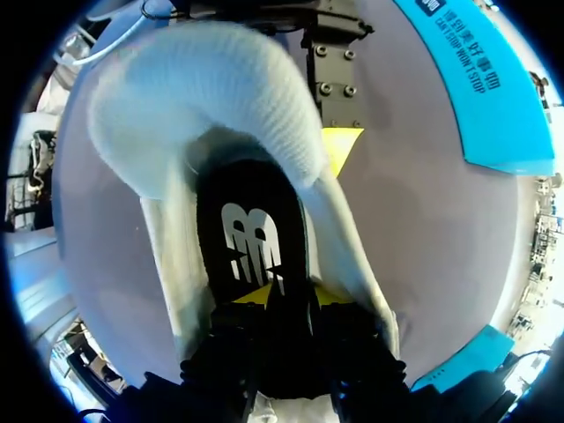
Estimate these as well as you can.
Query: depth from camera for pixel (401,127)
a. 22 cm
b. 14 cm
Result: b. 14 cm
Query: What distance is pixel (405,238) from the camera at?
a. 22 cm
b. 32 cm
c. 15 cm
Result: c. 15 cm
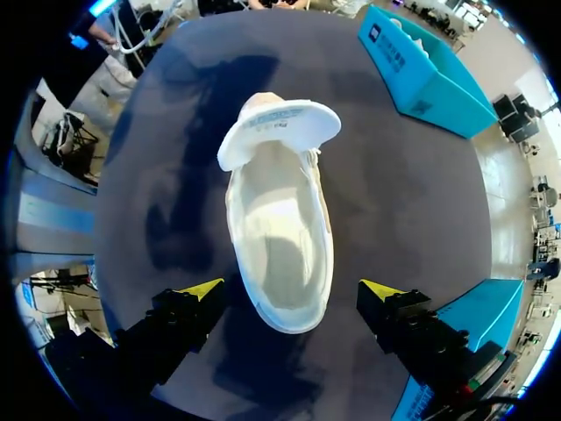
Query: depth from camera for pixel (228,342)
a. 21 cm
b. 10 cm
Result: a. 21 cm
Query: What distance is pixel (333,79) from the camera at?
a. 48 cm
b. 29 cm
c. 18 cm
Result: b. 29 cm
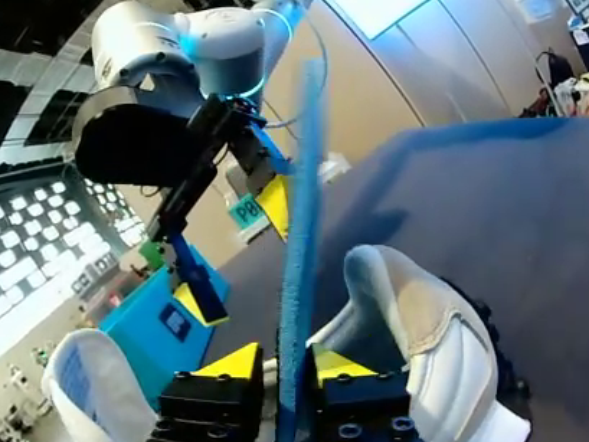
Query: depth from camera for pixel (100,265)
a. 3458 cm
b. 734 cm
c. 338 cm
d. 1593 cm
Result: c. 338 cm
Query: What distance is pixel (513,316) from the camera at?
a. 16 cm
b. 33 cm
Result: a. 16 cm
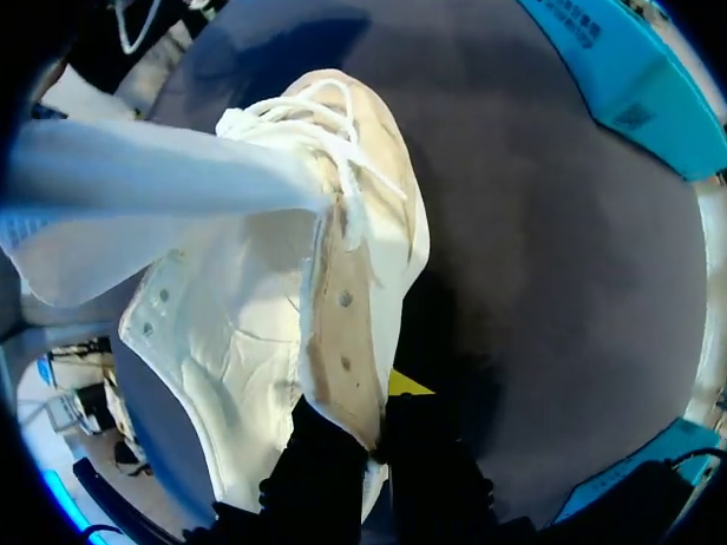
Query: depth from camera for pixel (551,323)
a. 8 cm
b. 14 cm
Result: b. 14 cm
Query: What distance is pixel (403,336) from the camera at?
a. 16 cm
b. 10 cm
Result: a. 16 cm
